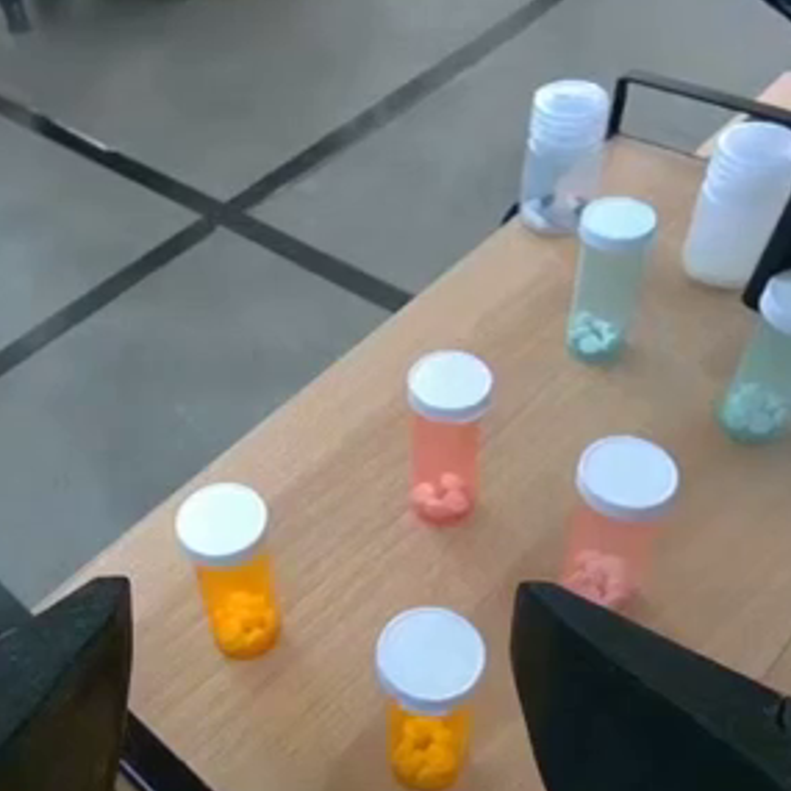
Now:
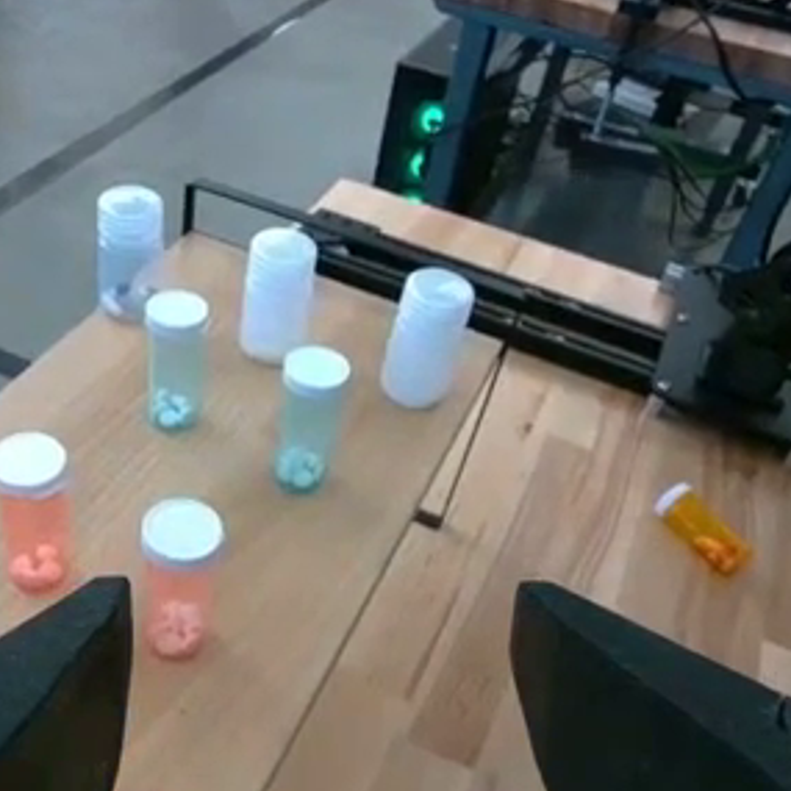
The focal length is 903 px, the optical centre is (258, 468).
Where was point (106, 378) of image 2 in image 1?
[517, 298]
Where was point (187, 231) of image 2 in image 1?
[612, 134]
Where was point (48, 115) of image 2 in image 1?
[421, 29]
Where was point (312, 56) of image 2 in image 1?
out of view
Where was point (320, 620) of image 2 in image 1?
[774, 596]
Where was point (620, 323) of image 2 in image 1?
out of view
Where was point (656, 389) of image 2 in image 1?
out of view
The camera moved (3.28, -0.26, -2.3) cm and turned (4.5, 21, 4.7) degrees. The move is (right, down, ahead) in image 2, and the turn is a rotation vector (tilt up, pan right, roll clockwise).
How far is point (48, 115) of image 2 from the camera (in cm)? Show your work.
Match in image 1: (421, 29)
Lens distortion: small
Without the rotation = (421, 29) rotated by (-4.5, -21, -4.7) degrees = (54, 113)
Shift in x = 54 - 48 = 6 px, too small to triangulate
Depth by eye ≈ 290.6 cm
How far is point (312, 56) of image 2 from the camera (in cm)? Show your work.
Match in image 1: out of view, so can't triangulate
Depth by eye ≈ 343.5 cm
